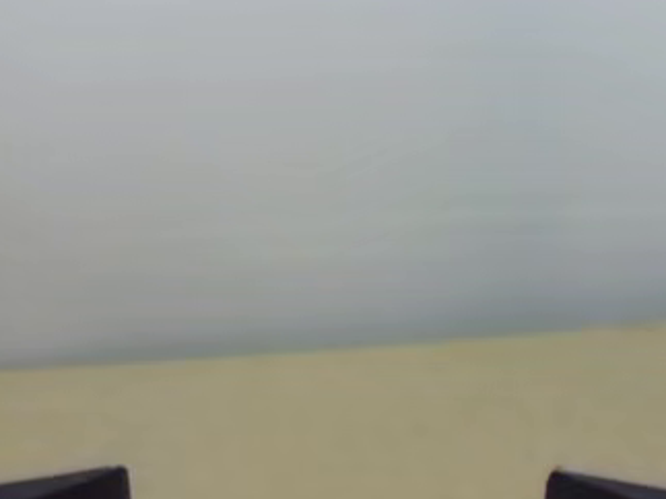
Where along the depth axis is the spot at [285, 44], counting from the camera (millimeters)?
549 millimeters or so.
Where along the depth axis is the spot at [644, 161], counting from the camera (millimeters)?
622 millimeters or so.
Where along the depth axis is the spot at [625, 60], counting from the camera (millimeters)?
595 millimeters or so.
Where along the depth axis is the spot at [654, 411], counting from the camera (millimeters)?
401 millimeters or so.
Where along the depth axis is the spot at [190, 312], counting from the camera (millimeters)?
585 millimeters or so.
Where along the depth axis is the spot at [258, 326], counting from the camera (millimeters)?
596 millimeters or so.
